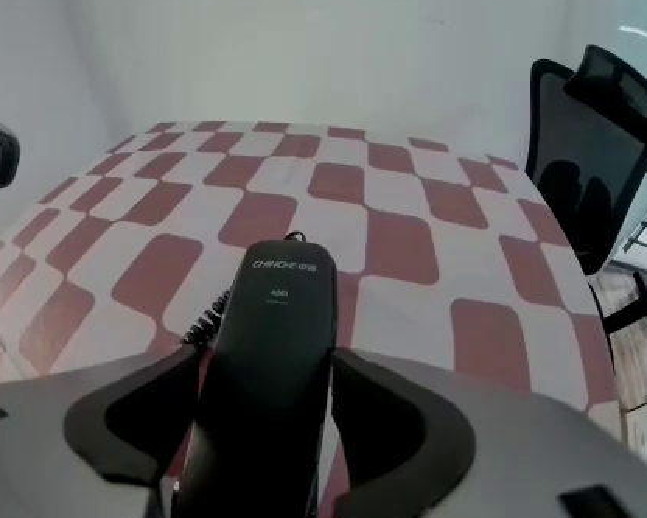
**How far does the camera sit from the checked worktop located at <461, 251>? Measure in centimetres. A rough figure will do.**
22

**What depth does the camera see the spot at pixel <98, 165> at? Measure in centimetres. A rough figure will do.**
28

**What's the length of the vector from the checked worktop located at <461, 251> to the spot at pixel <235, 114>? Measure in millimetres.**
1012

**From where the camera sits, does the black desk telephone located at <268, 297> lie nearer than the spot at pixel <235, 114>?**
Yes

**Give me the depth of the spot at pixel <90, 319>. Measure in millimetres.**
132

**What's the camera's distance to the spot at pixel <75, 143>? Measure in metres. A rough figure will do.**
0.69

